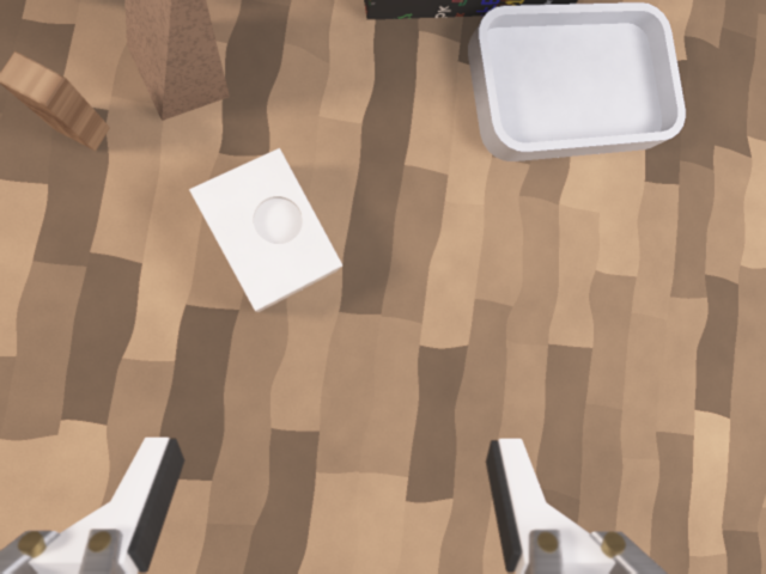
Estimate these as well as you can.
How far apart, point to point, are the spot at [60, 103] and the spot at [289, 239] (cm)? 11.6 cm
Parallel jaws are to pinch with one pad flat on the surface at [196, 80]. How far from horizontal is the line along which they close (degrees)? 0 degrees
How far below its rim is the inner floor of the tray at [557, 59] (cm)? 1.4 cm
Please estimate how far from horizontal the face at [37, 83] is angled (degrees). 0 degrees
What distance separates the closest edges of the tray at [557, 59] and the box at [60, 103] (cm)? 21.1 cm
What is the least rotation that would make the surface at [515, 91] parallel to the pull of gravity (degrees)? 90 degrees
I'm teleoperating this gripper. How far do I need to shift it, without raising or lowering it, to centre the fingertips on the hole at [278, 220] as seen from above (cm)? 8.9 cm
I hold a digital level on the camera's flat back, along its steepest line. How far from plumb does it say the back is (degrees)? 78 degrees
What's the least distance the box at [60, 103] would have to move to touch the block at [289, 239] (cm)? 5.9 cm
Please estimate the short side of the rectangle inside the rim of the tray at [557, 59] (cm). 7.9 cm
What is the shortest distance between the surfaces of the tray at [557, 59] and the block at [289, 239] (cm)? 11.9 cm
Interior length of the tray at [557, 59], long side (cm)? 12.1 cm
